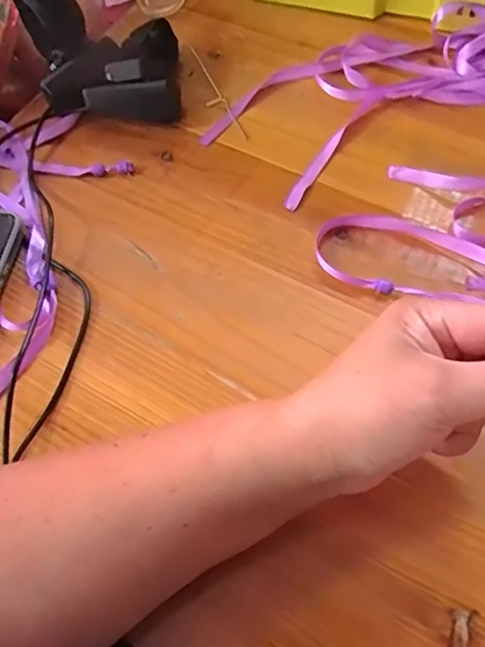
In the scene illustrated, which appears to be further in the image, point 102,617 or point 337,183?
point 337,183

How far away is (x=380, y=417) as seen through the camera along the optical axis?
0.229 meters

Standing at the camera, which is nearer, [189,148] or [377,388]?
[377,388]

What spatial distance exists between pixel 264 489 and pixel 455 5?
0.418 metres

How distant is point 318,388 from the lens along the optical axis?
253 mm

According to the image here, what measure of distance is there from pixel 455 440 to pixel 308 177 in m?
0.226

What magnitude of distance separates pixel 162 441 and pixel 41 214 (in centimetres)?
22.8

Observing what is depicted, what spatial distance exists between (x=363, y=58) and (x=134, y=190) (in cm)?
21.5

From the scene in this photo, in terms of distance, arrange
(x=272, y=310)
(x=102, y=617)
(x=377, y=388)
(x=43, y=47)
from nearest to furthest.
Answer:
(x=377, y=388) < (x=102, y=617) < (x=272, y=310) < (x=43, y=47)

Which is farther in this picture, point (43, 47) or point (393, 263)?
point (43, 47)

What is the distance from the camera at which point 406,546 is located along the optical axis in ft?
0.965

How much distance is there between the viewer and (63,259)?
0.402 meters

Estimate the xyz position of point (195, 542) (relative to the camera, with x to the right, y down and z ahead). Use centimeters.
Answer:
(-2.1, 9.6, 25.5)

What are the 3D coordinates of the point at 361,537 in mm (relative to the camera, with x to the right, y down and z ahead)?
(61, 110, 298)

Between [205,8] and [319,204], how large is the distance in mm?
277

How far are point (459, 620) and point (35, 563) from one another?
0.648 feet

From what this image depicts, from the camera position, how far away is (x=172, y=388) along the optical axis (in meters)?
0.357

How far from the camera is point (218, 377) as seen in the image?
0.359 meters

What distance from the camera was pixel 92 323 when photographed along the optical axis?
37.4 cm

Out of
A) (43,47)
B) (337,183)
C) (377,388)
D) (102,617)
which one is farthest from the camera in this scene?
(43,47)

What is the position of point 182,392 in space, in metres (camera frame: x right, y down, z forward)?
(-0.036, 0.042, 0.356)

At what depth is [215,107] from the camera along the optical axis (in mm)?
468

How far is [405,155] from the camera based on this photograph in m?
0.422
